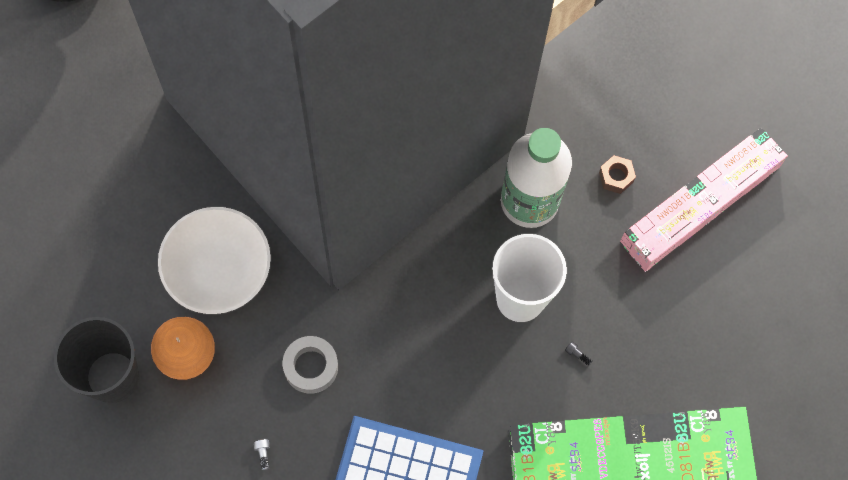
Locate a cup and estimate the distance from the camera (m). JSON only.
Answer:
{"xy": [527, 276], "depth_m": 1.438}

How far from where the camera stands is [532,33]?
1225 millimetres

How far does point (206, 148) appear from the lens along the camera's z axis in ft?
4.868

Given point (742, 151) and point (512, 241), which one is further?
point (742, 151)

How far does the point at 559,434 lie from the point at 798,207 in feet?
1.160

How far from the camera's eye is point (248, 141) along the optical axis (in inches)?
50.02

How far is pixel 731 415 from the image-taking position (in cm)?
138.0

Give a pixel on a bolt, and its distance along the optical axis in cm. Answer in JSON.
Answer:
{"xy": [262, 452], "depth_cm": 137.6}

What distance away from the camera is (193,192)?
1469mm

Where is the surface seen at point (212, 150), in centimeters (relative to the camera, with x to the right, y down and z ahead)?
(-21.8, -9.2, 147.6)

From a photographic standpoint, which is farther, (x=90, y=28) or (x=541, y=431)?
(x=90, y=28)

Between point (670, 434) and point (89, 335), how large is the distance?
56.3 cm

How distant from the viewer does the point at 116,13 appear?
153.0cm

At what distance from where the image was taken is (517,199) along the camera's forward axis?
1.400 meters

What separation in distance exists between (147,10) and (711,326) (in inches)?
24.83

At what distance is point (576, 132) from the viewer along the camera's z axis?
4.910ft

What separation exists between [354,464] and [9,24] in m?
0.601

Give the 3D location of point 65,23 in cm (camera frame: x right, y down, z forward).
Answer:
(-38.2, -23.1, 152.5)
